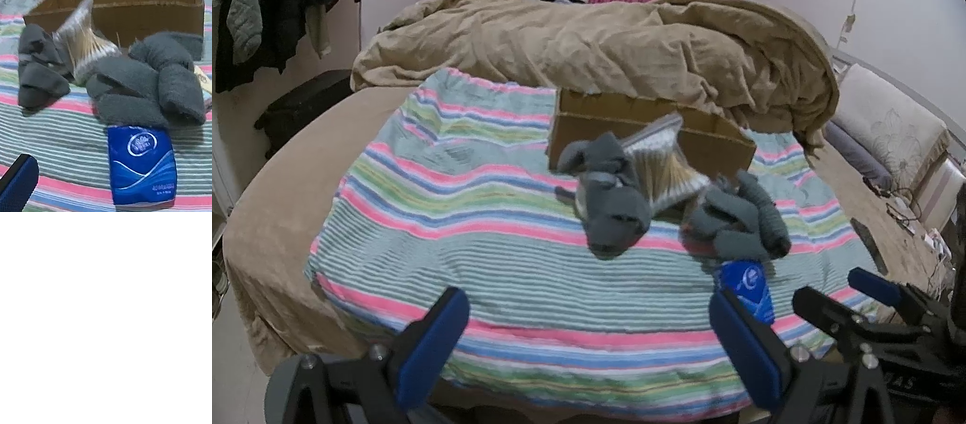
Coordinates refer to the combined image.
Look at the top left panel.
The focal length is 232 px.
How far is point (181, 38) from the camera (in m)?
0.248
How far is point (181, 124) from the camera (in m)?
0.201
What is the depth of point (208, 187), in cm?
19.1
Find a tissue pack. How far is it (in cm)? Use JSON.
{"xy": [142, 167], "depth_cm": 19.2}
